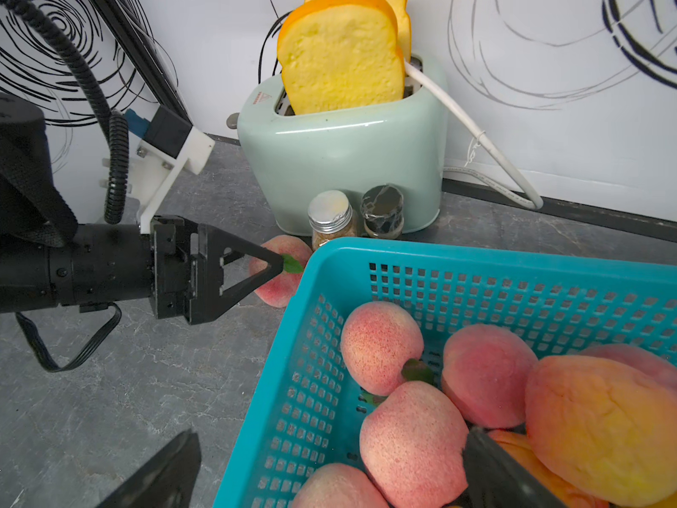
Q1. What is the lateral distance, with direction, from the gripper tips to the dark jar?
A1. Right 46 mm

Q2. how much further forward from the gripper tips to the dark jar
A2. Approximately 192 mm

